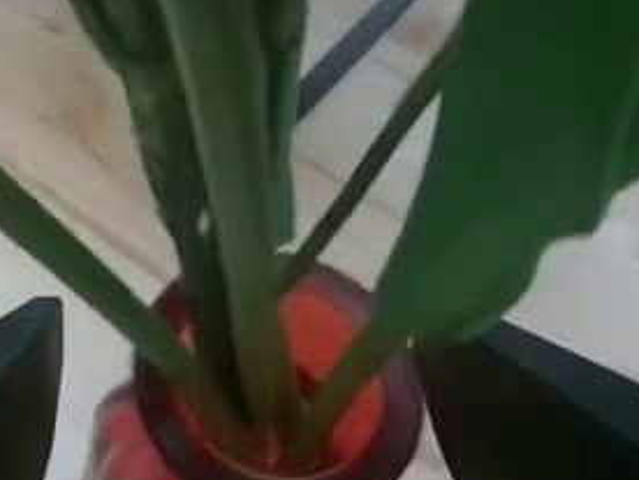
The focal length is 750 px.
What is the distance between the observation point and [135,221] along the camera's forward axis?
0.24 meters

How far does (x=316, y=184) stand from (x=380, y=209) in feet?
0.08

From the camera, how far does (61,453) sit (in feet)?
0.62

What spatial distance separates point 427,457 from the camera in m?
0.21

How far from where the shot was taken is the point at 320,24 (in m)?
0.31

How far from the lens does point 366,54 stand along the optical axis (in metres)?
0.31

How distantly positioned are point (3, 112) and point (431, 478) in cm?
18.1

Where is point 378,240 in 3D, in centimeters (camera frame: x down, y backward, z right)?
(0.0, -25.4, 1.8)

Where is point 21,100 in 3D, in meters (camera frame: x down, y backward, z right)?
(-0.050, -0.256, -0.107)

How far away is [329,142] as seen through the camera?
0.27 m

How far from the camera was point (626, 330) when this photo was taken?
0.25m

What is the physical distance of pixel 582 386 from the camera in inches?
3.28

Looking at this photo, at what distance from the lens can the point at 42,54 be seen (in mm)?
271

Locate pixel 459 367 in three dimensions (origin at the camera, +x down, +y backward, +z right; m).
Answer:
(0.016, -0.099, 0.017)
